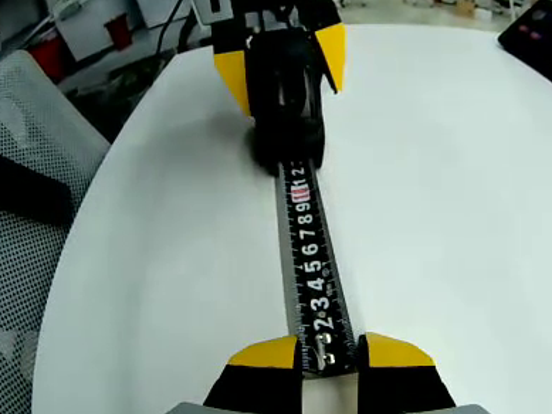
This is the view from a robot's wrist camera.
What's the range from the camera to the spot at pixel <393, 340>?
9.1 centimeters
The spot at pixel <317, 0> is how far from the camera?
16.2 centimeters
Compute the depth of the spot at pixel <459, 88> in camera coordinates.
25.6 centimeters
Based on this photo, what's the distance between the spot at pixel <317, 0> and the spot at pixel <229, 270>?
17.6 centimeters
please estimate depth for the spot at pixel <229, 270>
16.4 centimeters
